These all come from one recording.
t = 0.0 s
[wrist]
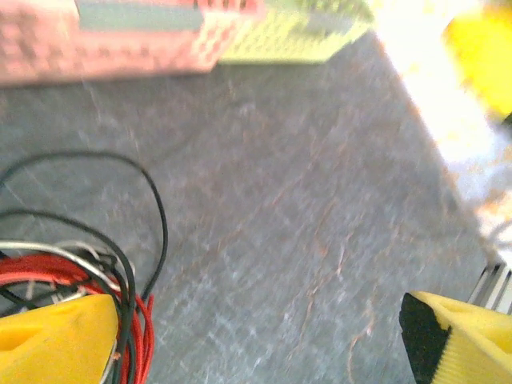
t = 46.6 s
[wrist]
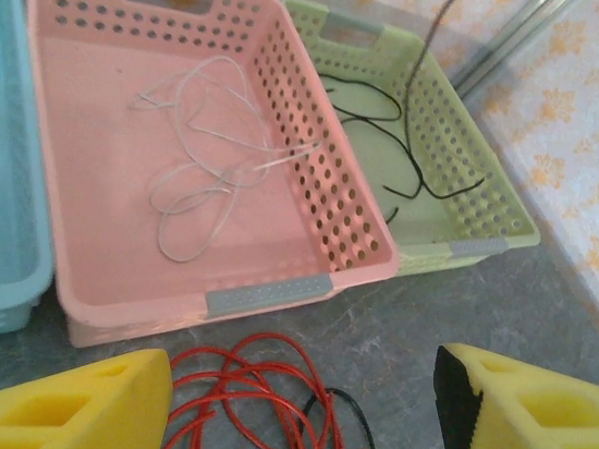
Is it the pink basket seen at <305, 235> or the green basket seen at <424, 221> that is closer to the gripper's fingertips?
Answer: the pink basket
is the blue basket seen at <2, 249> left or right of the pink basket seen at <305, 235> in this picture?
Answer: left
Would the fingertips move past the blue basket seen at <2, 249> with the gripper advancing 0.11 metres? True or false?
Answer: false
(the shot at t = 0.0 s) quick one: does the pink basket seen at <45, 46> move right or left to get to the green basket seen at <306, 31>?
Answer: right
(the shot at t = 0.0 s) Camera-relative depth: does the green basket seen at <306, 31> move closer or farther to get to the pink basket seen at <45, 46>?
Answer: closer
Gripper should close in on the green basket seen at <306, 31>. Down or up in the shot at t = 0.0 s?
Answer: up
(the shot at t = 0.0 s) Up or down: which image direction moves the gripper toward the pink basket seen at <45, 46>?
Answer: up
